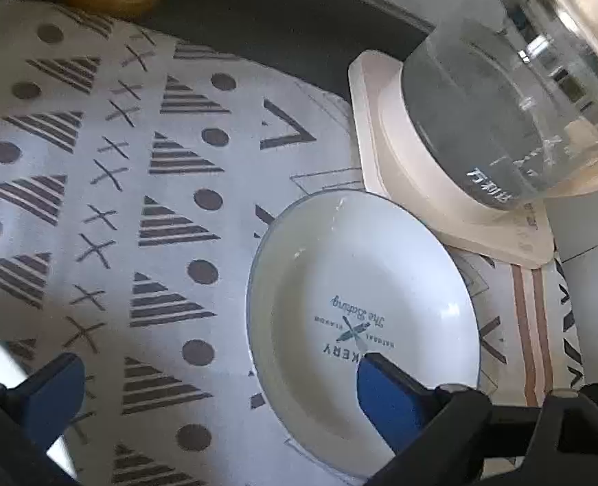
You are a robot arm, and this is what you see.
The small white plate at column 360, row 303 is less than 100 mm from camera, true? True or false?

false

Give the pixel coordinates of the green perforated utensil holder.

not found

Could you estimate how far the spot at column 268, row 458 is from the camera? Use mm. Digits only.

258

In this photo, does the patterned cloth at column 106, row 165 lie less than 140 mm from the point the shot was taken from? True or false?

false

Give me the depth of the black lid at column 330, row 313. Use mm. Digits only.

can't see any black lid

